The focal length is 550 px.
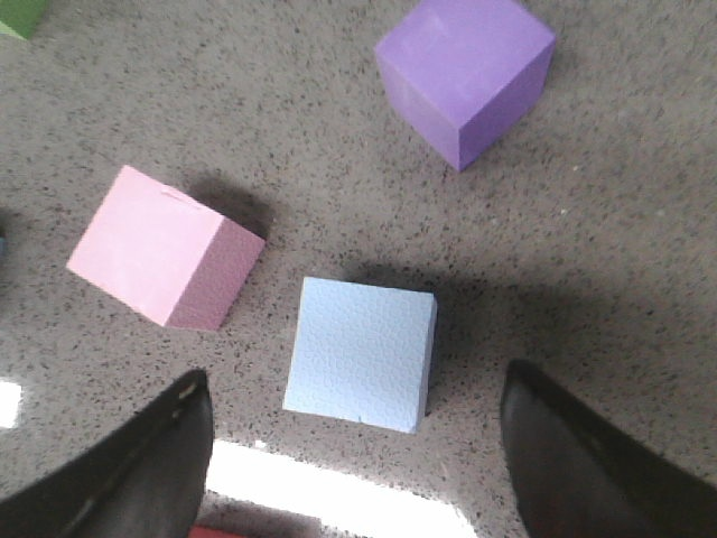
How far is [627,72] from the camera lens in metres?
0.302

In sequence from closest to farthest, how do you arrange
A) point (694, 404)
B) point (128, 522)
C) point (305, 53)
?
1. point (128, 522)
2. point (694, 404)
3. point (305, 53)

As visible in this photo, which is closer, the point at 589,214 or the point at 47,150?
the point at 589,214

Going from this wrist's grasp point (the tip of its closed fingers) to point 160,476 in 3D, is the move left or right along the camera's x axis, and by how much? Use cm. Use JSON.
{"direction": "left", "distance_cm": 3.3}

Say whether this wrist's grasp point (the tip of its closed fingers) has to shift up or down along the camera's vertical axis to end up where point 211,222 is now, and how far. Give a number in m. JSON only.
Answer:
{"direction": "up", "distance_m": 0.048}

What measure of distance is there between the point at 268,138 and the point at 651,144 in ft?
0.697

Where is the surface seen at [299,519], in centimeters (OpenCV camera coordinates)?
(-2.9, 13.7, 28.9)

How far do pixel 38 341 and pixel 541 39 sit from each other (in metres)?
0.324

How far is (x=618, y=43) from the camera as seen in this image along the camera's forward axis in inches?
12.04

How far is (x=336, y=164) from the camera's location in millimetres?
322

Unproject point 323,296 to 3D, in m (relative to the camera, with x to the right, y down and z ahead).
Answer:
(-0.014, 0.018, 0.245)

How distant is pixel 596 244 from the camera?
0.947 feet

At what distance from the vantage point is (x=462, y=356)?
0.290 meters

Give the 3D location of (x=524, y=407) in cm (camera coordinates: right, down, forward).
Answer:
(3.1, 2.8, 10.2)

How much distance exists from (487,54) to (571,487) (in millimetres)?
214

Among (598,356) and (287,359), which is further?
(287,359)

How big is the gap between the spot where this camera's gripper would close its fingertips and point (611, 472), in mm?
53

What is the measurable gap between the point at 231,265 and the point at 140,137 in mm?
120

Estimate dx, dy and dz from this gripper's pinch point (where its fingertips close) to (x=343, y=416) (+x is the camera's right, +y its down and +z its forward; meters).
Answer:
(-0.008, 0.036, 0.118)

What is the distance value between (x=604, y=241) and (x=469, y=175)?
0.255 feet

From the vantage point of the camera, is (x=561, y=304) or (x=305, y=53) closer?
(x=561, y=304)

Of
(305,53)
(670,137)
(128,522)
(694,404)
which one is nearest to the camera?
(128,522)

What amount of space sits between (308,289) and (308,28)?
0.598ft

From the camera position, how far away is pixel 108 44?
36.6 cm

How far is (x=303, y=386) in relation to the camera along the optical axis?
240 millimetres

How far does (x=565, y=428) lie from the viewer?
86mm

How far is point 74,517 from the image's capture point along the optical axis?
0.065 meters
